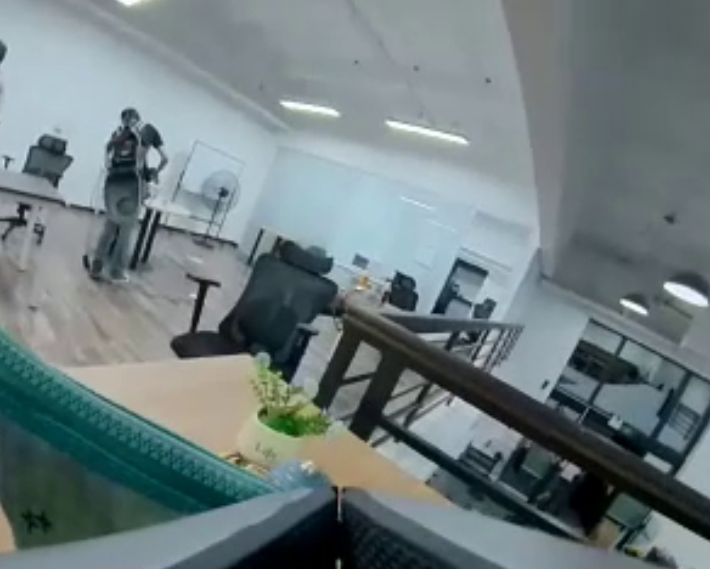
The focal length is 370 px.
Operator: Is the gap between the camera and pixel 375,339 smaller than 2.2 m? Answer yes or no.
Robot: Yes
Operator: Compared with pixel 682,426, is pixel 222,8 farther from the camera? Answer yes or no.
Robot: No
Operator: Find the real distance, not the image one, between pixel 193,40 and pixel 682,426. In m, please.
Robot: The estimated distance from pixel 682,426 to pixel 193,40 is 10.06 m.
